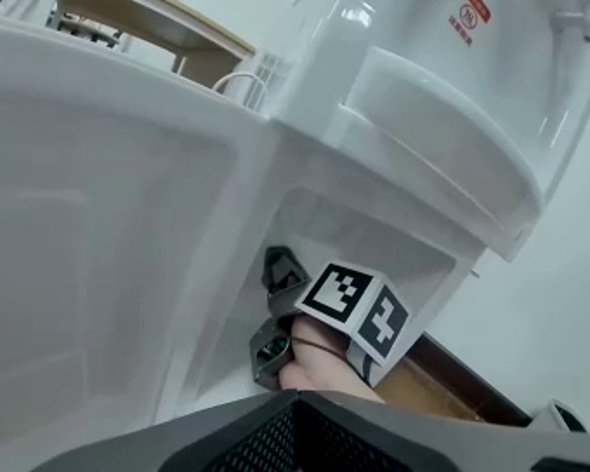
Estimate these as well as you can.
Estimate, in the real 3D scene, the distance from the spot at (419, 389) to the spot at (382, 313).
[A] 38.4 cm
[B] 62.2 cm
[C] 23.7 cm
[B]
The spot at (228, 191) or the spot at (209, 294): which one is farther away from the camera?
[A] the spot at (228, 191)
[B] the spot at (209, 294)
[B]
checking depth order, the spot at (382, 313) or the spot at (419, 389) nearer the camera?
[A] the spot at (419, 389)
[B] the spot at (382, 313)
[B]
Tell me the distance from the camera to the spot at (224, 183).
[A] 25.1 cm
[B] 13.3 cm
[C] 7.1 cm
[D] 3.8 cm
[B]
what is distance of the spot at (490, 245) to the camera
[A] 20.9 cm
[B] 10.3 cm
[A]
